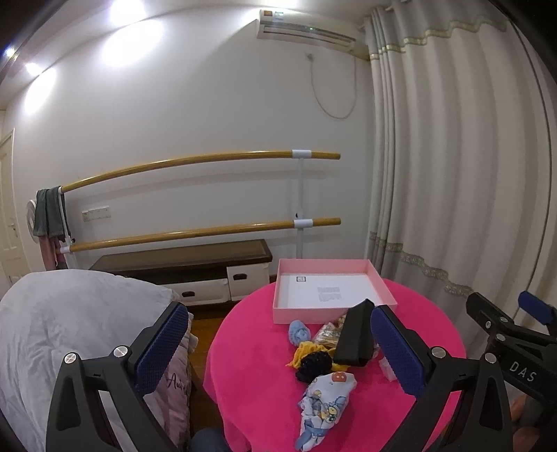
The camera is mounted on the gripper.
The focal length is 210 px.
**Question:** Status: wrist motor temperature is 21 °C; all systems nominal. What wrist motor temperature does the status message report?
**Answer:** The reported wrist motor temperature is 21 °C.

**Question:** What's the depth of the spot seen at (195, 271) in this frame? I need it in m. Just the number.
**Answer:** 1.56

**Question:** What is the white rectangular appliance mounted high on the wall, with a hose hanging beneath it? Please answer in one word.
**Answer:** Airconditioner

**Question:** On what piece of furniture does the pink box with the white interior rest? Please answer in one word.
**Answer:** Table

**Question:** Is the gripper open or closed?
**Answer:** The gripper is open.

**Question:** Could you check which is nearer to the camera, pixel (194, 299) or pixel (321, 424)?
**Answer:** pixel (321, 424)

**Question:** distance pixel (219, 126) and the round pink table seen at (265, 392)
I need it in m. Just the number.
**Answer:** 1.65

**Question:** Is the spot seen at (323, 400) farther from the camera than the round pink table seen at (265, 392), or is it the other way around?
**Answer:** round pink table

